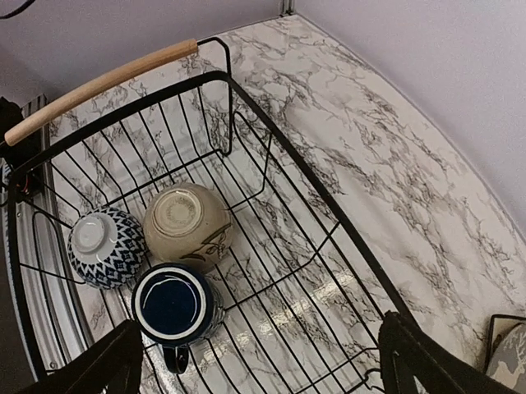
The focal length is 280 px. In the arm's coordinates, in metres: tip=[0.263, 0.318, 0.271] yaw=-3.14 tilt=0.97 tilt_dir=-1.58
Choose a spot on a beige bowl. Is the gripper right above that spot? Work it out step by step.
Beige bowl: at (186, 225)
Where the gripper would land: (253, 340)
Error right in the picture: about -0.073 m
Error up in the picture: about 0.120 m
Picture right, in the arm's axes = (cos(yaw), sin(yaw)) = (cos(-3.14), sin(-3.14)) = (-1.000, -0.002)
Picture up, in the arm's axes = (-sin(yaw), cos(yaw)) = (0.002, -1.000)
Move = error right * picture right + error up * picture up = -0.073 * (-1.000, -0.002) + 0.120 * (0.002, -1.000) = (0.073, -0.120) m
Goal = tip + move = (0.263, 0.318) + (0.073, -0.120) = (0.336, 0.198) m
Length of the move = sqrt(0.073^2 + (-0.120)^2) = 0.140 m
Lined up (within 0.02 m)? 0.140 >= 0.02, so no
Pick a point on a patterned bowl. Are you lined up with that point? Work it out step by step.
Patterned bowl: at (107, 246)
Where the gripper would land: (253, 340)
Error right in the picture: about -0.173 m
Error up in the picture: about 0.095 m
Picture right, in the arm's axes = (cos(yaw), sin(yaw)) = (cos(-3.14), sin(-3.14)) = (-1.000, -0.002)
Picture up, in the arm's axes = (-sin(yaw), cos(yaw)) = (0.002, -1.000)
Move = error right * picture right + error up * picture up = -0.173 * (-1.000, -0.002) + 0.095 * (0.002, -1.000) = (0.173, -0.095) m
Goal = tip + move = (0.263, 0.318) + (0.173, -0.095) = (0.436, 0.223) m
Length of the move = sqrt(0.173^2 + (-0.095)^2) = 0.197 m
Lined up (within 0.02 m)? 0.197 >= 0.02, so no
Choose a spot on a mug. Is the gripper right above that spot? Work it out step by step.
Mug: at (177, 309)
Where the gripper would land: (253, 340)
Error right in the picture: about -0.071 m
Error up in the picture: about 0.026 m
Picture right, in the arm's axes = (cos(yaw), sin(yaw)) = (cos(-3.14), sin(-3.14)) = (-1.000, -0.002)
Picture up, in the arm's axes = (-sin(yaw), cos(yaw)) = (0.002, -1.000)
Move = error right * picture right + error up * picture up = -0.071 * (-1.000, -0.002) + 0.026 * (0.002, -1.000) = (0.071, -0.026) m
Goal = tip + move = (0.263, 0.318) + (0.071, -0.026) = (0.334, 0.292) m
Length of the move = sqrt(0.071^2 + (-0.026)^2) = 0.076 m
Lined up (within 0.02 m)? 0.076 >= 0.02, so no
